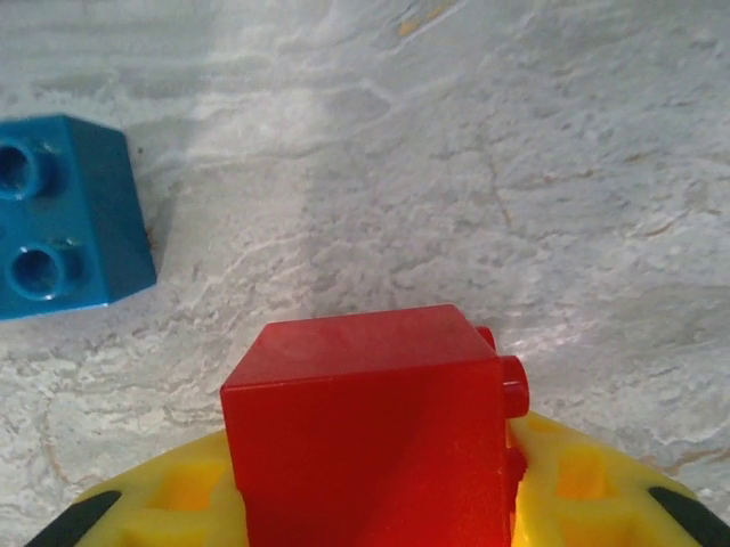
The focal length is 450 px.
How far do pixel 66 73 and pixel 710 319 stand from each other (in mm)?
145

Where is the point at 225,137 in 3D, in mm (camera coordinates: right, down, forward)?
(-29, -27, 89)

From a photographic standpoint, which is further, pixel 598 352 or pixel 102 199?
pixel 598 352

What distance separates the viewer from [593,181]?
9.3 cm

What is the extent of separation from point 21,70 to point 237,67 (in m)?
0.042

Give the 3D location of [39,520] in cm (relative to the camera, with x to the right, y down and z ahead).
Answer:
(-7.5, 5.6, 10.1)

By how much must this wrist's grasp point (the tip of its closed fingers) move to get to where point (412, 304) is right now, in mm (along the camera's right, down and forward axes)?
(8, -28, 3)

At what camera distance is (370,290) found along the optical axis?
9.5cm

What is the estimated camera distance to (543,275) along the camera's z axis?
9.6cm

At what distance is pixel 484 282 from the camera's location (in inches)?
3.77

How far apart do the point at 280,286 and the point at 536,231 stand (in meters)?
0.056

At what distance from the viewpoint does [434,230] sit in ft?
0.308

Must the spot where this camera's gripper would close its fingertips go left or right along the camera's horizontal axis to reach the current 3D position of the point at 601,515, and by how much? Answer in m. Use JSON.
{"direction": "right", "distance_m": 0.028}

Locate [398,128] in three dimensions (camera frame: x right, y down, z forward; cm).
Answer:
(0.6, -3.0, 9.0)

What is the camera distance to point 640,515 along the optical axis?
55 millimetres

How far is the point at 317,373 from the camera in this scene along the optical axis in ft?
0.202

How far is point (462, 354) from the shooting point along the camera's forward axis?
0.206ft

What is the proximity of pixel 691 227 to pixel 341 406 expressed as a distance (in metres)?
0.086

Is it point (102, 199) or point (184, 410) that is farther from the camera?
point (184, 410)

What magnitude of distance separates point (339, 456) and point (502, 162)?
6.5 centimetres

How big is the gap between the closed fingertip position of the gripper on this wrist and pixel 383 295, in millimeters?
31

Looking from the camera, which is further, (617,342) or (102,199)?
(617,342)

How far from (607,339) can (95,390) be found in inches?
4.45

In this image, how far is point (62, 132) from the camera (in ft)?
0.232
